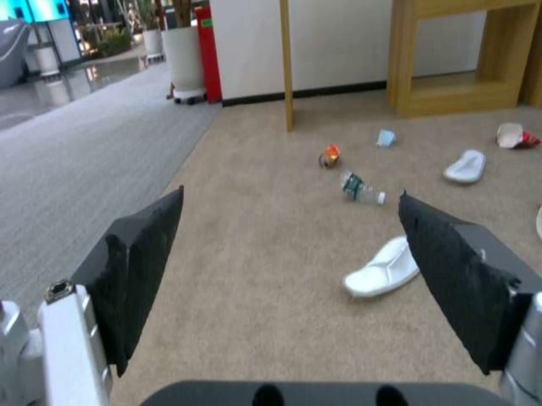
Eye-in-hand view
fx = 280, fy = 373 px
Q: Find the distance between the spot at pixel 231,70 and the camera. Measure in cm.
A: 204.9
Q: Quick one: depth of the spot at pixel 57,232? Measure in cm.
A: 106.7
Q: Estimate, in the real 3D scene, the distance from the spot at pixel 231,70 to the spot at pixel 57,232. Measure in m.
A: 1.400
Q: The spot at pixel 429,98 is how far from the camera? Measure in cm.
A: 143.4
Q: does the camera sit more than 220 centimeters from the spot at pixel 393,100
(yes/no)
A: no
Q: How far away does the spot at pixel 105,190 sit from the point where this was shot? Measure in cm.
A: 129.4
